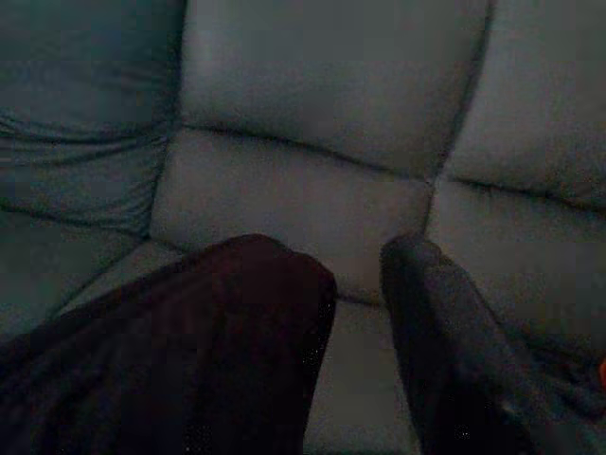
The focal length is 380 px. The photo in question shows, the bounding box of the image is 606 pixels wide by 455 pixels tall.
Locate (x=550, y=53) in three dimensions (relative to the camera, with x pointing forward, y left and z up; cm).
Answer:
(56.1, -37.4, 25.5)

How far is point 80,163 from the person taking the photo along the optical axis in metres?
0.670

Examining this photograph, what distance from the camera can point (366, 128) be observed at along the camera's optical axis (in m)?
0.621

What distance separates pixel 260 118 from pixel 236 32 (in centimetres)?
13.7

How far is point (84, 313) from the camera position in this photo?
2.51 inches

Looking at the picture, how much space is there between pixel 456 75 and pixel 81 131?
63.6 centimetres

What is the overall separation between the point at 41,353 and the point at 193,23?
69.0 centimetres

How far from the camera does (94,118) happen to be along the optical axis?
65.7cm

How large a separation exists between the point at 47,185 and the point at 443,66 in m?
0.691

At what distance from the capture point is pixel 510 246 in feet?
2.017

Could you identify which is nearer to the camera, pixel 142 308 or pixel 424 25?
pixel 142 308

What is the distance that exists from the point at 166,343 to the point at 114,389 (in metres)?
0.011

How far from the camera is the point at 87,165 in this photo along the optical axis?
67.3 centimetres

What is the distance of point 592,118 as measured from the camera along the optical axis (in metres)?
0.565

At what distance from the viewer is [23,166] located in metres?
0.653

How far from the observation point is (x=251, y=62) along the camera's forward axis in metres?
0.610

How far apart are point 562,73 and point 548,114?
0.060 metres

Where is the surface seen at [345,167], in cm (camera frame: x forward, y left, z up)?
(65.0, -7.7, 9.8)

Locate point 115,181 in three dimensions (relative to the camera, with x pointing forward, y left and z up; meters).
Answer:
(0.685, 0.334, 0.078)

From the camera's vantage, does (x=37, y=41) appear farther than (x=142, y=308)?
Yes
